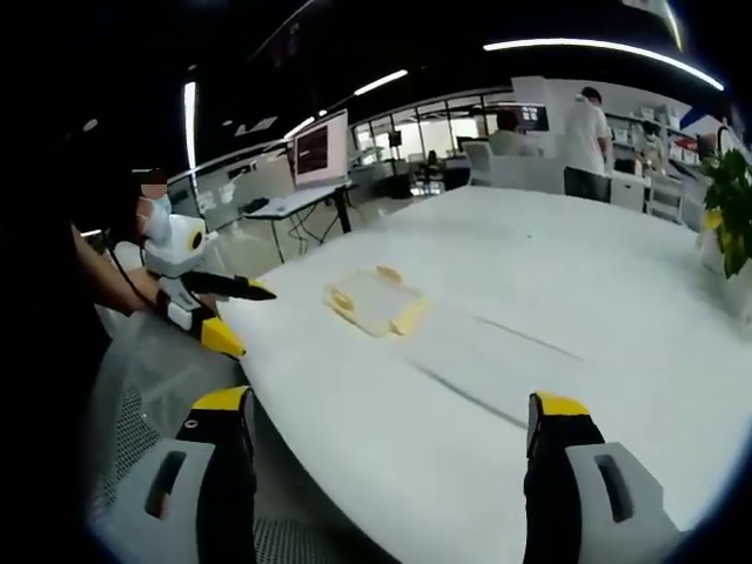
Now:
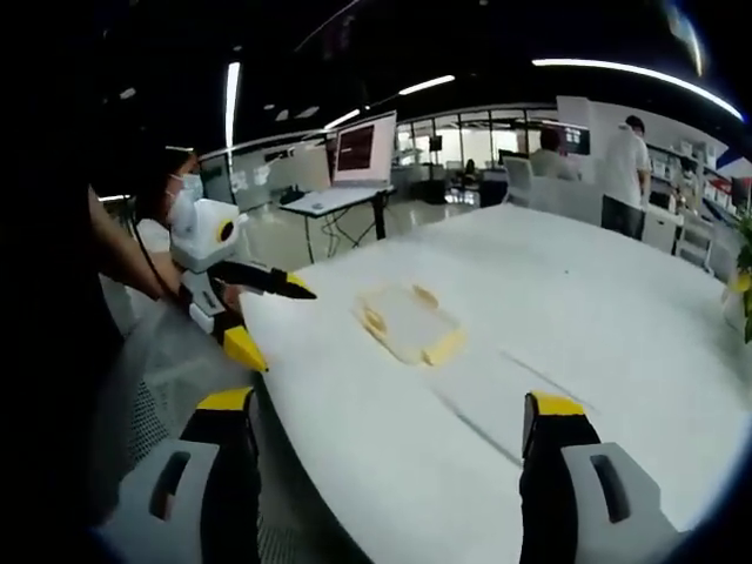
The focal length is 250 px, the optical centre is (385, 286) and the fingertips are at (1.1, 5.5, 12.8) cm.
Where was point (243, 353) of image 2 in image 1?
[221, 338]
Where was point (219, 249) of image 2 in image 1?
[191, 257]
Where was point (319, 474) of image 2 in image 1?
[309, 460]
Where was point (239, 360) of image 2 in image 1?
[217, 347]
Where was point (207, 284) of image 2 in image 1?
[182, 288]
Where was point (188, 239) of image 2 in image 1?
[163, 247]
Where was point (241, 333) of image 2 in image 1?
[217, 322]
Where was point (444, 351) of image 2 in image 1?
[412, 321]
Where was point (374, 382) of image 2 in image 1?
[347, 357]
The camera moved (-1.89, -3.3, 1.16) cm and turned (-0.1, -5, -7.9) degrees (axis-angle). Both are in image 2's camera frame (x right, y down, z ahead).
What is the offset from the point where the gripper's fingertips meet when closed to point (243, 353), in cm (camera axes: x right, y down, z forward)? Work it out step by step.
Same point in image 1: (221, 338)
Lens distortion: too large to triangulate
Depth ≈ 20.1 cm
Right of the camera ≈ -13.3 cm
Down from the camera ≈ 6.3 cm
Offset = (right, down, depth) − fingertips = (-13.3, 6.3, 20.1) − (1.1, 5.5, 12.8) = (-14.4, 0.8, 7.3) cm
Would the fingertips close on that exact spot? no
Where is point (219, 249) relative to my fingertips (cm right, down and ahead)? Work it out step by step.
Same point in image 1: (191, 257)
Lens distortion: too large to triangulate
Depth ≈ 22.0 cm
Right of the camera ≈ -17.6 cm
Down from the camera ≈ -3.9 cm
Offset = (right, down, depth) − fingertips = (-17.6, -3.9, 22.0) − (1.1, 5.5, 12.8) = (-18.7, -9.4, 9.2) cm
Would the fingertips close on that exact spot? no
